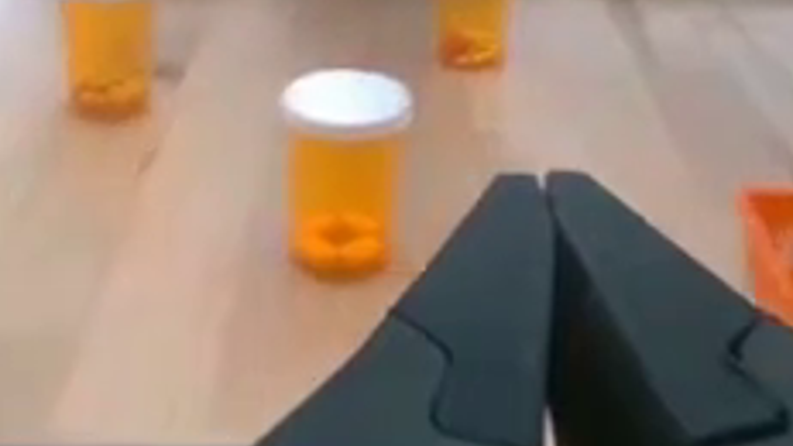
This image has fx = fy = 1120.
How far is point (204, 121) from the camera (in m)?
0.51
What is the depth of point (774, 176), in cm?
49.4
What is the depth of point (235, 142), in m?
0.49
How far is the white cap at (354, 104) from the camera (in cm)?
39.7
